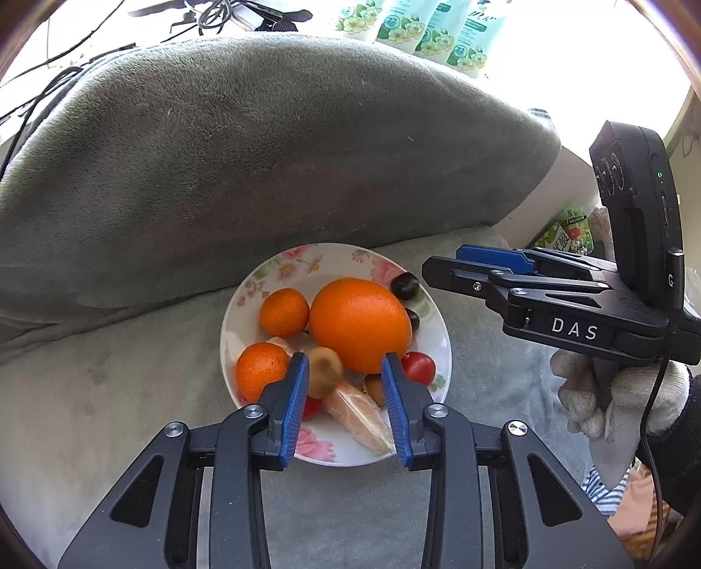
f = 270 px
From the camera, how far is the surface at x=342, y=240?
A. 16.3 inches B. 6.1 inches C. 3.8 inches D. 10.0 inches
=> D. 10.0 inches
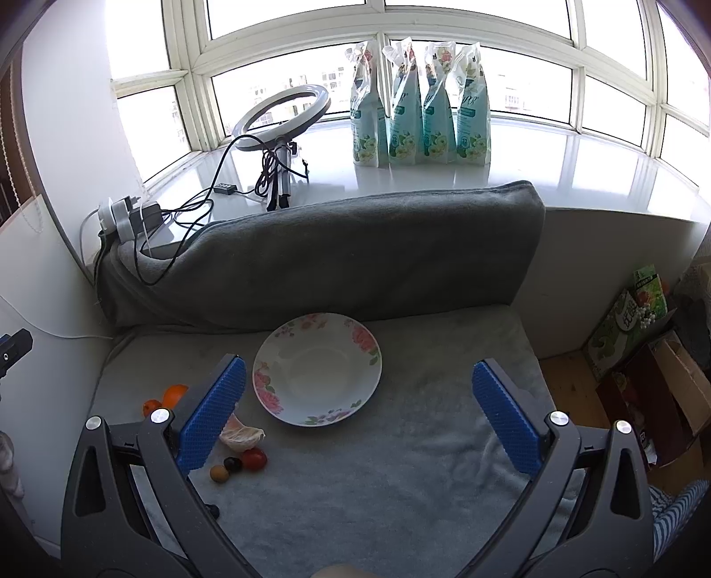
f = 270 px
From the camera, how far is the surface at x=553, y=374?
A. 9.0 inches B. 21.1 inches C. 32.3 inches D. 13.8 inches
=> B. 21.1 inches
